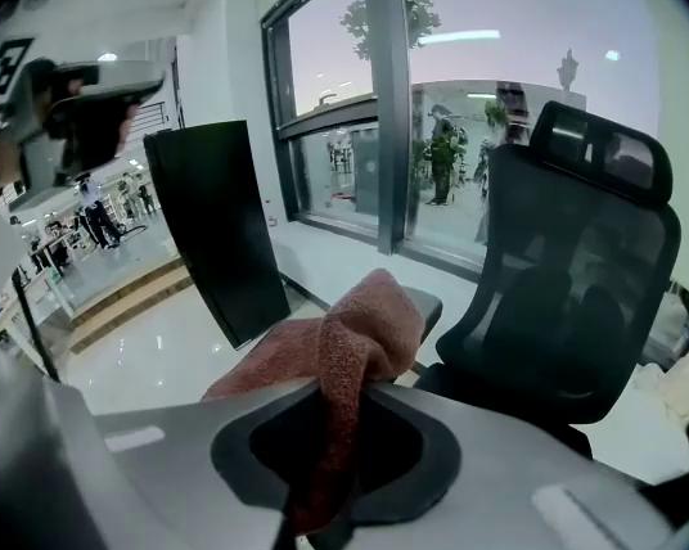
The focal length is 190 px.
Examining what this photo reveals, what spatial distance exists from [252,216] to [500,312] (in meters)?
0.937

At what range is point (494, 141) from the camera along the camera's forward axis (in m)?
0.485

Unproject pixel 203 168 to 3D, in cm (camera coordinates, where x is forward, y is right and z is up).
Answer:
(58.1, -52.1, 39.5)

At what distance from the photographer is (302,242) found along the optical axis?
3.902 ft

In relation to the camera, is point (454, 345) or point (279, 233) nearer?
point (454, 345)

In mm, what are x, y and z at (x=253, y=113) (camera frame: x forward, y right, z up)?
(1021, -608, 1082)

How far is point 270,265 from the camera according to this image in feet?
3.171

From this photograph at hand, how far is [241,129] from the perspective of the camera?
61.8 cm

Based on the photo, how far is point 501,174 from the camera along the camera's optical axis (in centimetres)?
34.3

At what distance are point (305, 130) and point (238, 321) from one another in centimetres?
115.6

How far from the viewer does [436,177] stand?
0.729 meters

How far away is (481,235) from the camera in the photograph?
2.318 ft

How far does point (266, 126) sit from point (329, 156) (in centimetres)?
52.0

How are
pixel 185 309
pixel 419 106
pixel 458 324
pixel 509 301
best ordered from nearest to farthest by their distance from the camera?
pixel 509 301 < pixel 458 324 < pixel 419 106 < pixel 185 309

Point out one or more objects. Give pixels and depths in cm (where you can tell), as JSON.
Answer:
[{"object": "black panel", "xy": [216, 229], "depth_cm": 70.4}, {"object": "cloth", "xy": [354, 337]}]

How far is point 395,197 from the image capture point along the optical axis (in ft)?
2.624

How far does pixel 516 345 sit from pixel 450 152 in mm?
710

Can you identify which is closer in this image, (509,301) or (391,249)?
(509,301)
